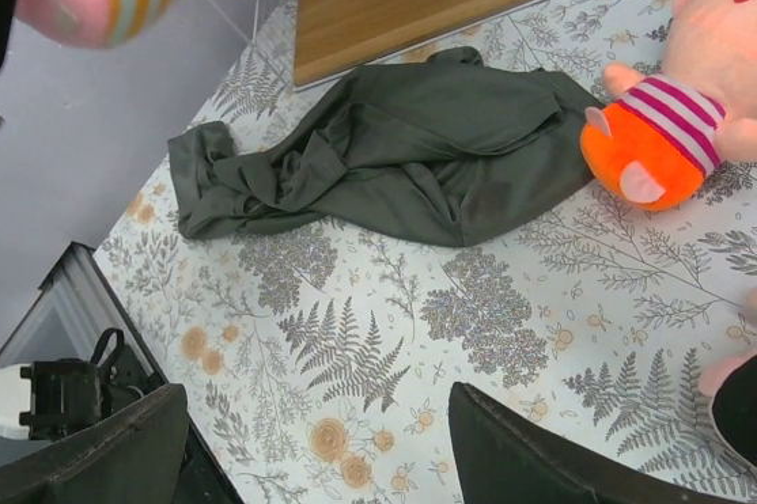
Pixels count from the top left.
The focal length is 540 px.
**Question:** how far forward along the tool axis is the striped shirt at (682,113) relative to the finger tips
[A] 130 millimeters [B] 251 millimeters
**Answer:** B

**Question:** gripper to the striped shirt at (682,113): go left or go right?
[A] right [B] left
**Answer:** A

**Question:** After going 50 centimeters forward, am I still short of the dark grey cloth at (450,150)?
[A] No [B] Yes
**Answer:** A

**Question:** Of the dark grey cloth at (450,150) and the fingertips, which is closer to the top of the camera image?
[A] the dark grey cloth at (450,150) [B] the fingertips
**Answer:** A

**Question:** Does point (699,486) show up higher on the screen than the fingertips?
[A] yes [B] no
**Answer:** B

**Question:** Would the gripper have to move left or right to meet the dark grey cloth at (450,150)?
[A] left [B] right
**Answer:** B

